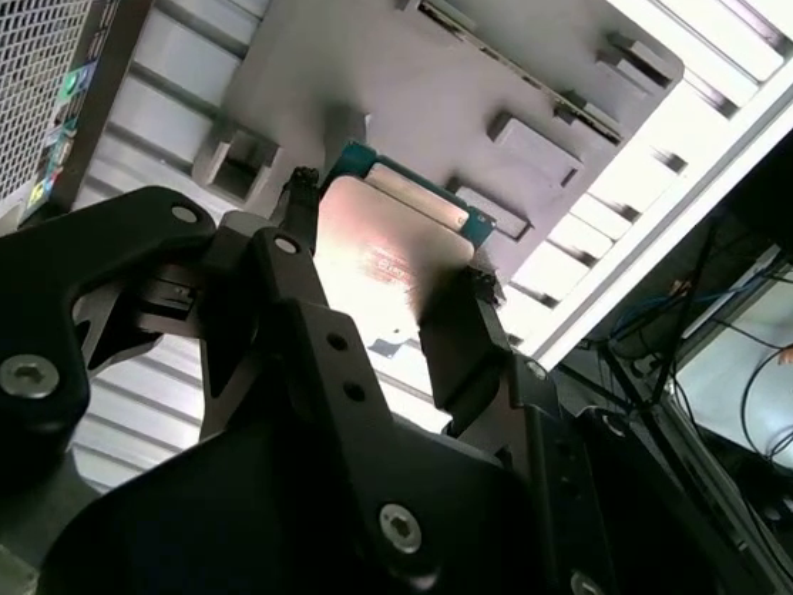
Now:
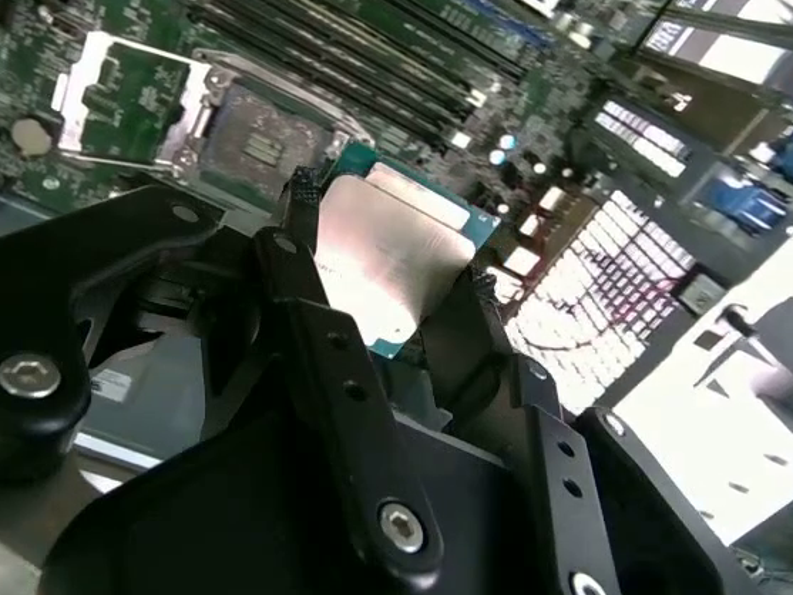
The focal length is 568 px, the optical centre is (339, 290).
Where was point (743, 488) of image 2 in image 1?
hidden
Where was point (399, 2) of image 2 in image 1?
out of view
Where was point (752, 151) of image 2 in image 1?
out of view
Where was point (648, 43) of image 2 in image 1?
out of view
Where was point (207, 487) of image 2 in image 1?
on the gripper
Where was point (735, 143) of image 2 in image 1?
out of view
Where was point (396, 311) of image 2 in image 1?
moved
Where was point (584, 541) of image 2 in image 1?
on the gripper
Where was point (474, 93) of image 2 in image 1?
out of view
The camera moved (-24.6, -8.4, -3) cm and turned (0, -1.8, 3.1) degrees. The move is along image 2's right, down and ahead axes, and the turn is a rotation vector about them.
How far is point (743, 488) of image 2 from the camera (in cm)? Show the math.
In image 1: hidden, so can't triangulate
Depth ≈ 48.8 cm
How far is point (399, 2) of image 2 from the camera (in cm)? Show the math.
In image 1: out of view, so can't triangulate
Depth ≈ 27.0 cm
